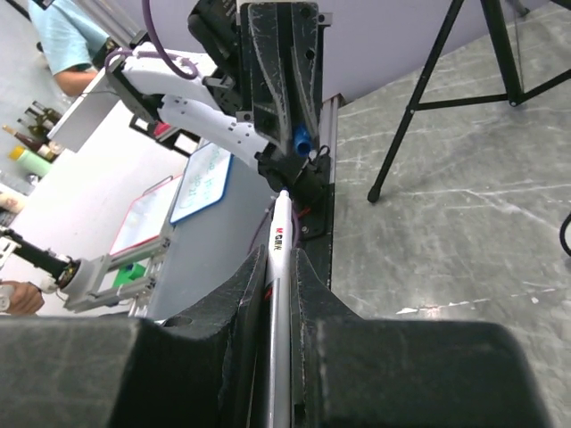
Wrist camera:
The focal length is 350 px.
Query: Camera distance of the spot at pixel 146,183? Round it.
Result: 85in
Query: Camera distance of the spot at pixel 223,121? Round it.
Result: 23in
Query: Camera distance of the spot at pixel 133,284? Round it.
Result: 35in
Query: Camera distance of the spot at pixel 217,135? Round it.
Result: 23in
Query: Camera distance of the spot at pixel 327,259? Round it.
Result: 23in
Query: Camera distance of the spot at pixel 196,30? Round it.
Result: 14in
